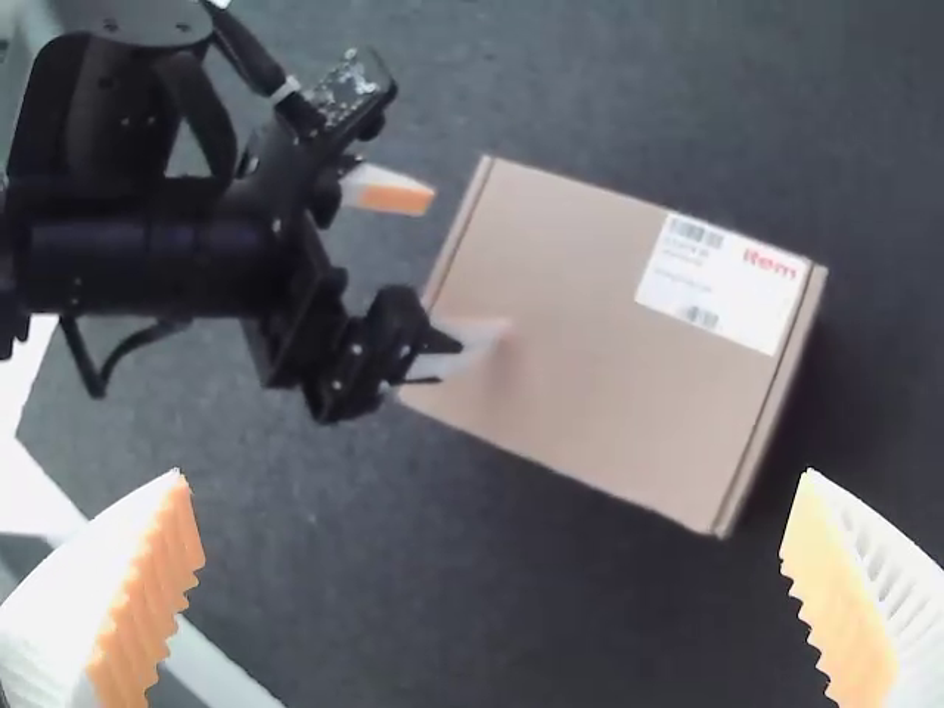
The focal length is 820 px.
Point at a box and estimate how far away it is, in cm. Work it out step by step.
Location: (618, 362)
Edge pixels: (557, 471), (657, 206)
Size in pixels = sqrt((657 - 557)^2 + (471 - 206)^2) = 283 px
Real size ≈ 12.8 cm
Depth = focal length * real size / size in pixels = 820 * 12.8 / 283 = 37.1 cm
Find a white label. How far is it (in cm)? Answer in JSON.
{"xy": [719, 282], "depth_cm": 34.1}
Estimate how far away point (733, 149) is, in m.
0.443
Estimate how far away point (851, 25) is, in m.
0.428
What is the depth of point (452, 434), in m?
0.472
